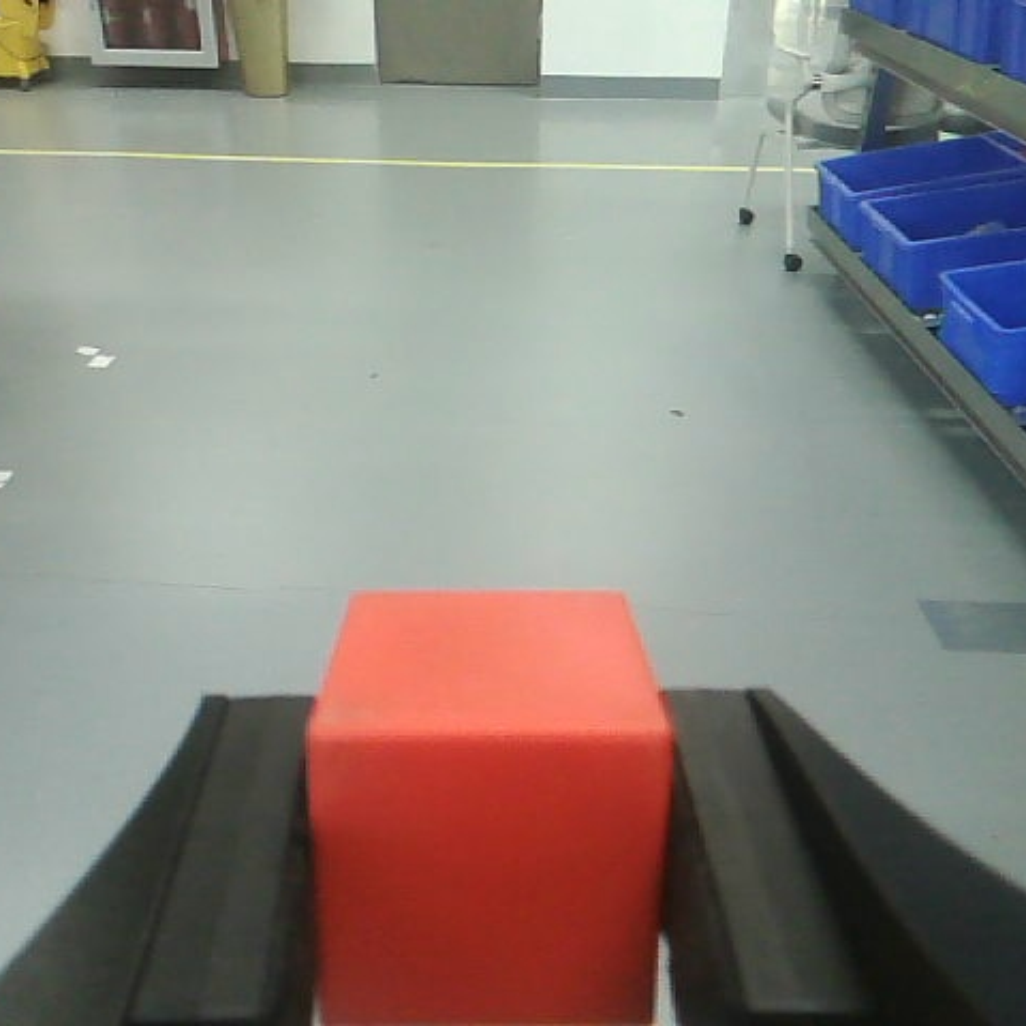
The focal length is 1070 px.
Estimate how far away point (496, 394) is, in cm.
241.5
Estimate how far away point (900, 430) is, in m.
2.254
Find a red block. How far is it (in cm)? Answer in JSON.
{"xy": [492, 742], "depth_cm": 9.5}
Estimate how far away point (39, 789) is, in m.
1.409
